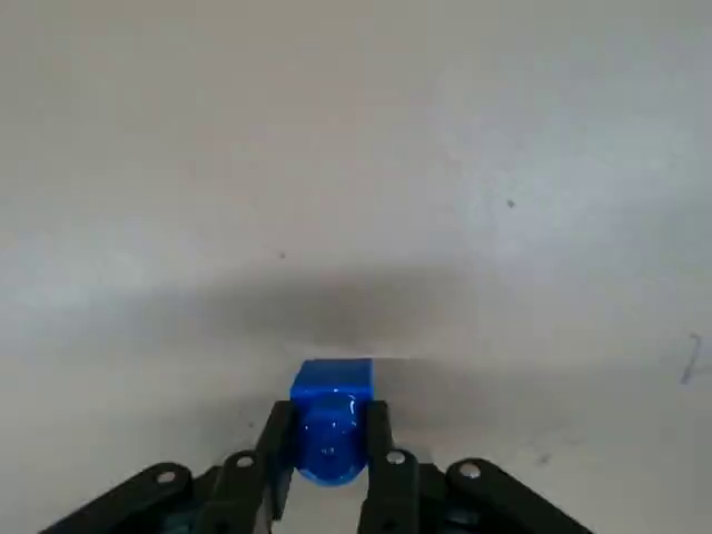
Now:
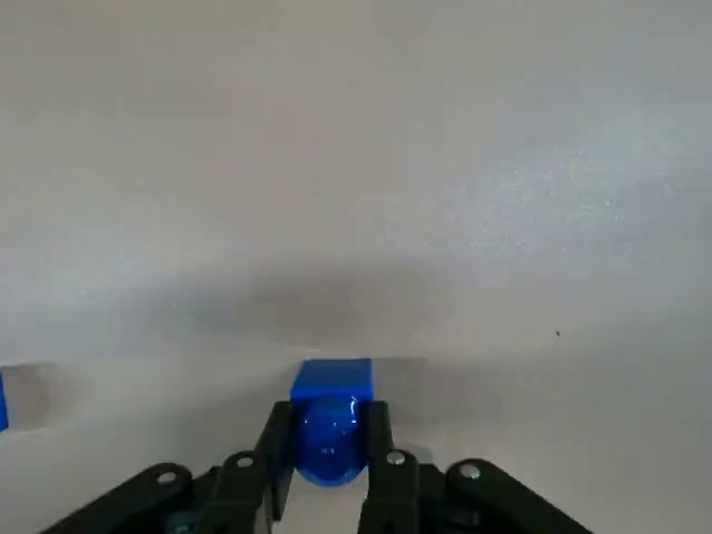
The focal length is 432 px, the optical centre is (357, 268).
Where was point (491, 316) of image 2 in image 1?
[223, 240]
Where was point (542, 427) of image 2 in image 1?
[268, 347]
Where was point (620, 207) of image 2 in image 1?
[341, 136]
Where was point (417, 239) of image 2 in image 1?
[160, 167]
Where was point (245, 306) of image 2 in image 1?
[14, 228]
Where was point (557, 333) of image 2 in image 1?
[284, 257]
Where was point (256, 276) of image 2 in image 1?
[24, 201]
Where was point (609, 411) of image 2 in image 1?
[329, 332]
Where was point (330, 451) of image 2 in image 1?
moved
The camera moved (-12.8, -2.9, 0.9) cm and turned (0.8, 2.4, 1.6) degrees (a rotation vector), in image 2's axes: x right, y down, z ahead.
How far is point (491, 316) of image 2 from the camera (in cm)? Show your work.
In image 1: (223, 240)
Lens distortion: small
Without the rotation = (223, 240) rotated by (-0.8, -2.4, -1.6) degrees = (202, 250)
Parallax in x = 202 − 491 = -289 px
Pixels from centre = 202 − 357 = -155 px
Depth = (focal length × move right − pixels from centre × move ahead) / parallax = (432 × (-12.8) − (-155) × 0.9) / (-289) = (-5529.6 − (-139.5)) / (-289) = -5390.1 / (-289) = 18.7 cm
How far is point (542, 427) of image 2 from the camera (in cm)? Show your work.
In image 1: (268, 347)
Lens distortion: small
Without the rotation = (268, 347) rotated by (-0.8, -2.4, -1.6) degrees = (251, 357)
Parallax in x = 251 − 542 = -291 px
Pixels from centre = 251 − 357 = -106 px
Depth = (focal length × move right − pixels from centre × move ahead) / parallax = (432 × (-12.8) − (-106) × 0.9) / (-291) = (-5529.6 − (-95.4)) / (-291) = -5434.2 / (-291) = 18.7 cm
